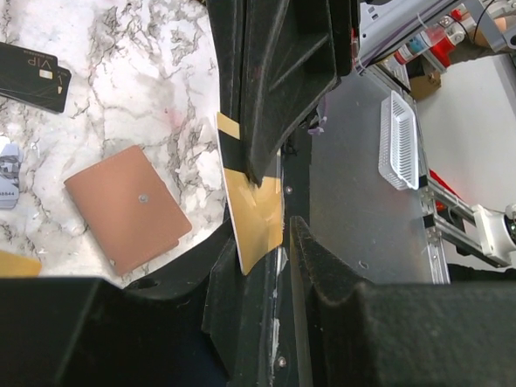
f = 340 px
How big is the sideways gap from the hand to the tan card holder near column 133, row 216, and which way? Roughly is fine. Write numbers in words.
Answer:
Left by one hundred thirty-seven millimetres
Suppose you drive the end effector forward by 250 millimetres. Would you still come up short of the tan card holder near column 133, row 216?
Answer:
No
how far is the black card near column 28, row 72 off the gripper centerline, left or right? Roughly is fine. Write numbers in words.
Answer:
Left by two hundred forty-eight millimetres
Tool tip moves 310 millimetres along its heading. Still short of the black card near column 28, row 72 afterwards?
Answer:
No
